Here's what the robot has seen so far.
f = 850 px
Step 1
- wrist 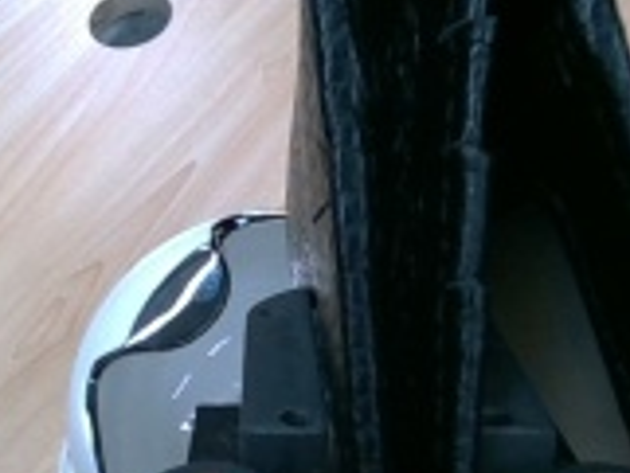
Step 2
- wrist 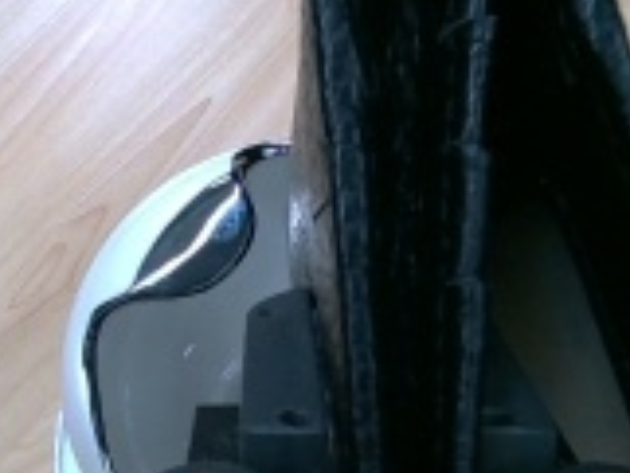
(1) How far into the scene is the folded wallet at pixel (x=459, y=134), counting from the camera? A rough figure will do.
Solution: 3 inches
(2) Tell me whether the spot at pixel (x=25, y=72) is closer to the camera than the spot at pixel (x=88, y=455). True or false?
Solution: False
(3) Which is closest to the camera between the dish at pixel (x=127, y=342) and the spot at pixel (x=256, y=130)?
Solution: The dish at pixel (x=127, y=342)
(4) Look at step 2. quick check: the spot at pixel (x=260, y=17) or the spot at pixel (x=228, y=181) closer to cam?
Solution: The spot at pixel (x=228, y=181)
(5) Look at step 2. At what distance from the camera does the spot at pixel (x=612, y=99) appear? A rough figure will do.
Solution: 4 inches
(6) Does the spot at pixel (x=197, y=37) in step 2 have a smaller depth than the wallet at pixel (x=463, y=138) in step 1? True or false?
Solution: False
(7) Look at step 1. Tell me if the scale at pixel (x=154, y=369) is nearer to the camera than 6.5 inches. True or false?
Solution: False
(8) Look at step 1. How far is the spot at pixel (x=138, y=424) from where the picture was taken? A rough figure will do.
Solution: 10 inches
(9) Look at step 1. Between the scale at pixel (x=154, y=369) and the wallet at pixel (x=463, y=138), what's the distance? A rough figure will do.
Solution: 7 inches
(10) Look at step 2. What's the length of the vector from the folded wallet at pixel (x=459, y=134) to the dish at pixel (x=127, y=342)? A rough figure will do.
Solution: 6 inches
